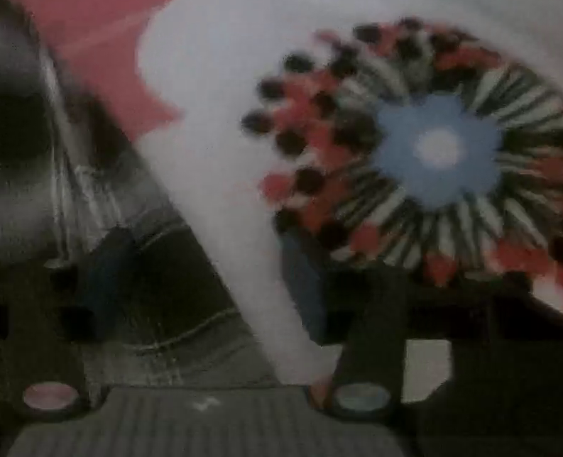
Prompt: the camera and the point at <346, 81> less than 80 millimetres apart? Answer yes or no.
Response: no

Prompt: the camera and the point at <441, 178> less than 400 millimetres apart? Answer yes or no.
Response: yes

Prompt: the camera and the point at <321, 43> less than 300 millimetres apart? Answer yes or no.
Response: yes

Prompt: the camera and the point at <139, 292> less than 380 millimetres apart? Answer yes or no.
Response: yes

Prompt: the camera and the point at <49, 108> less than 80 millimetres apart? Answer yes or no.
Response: no

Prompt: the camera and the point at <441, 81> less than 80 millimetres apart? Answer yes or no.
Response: no

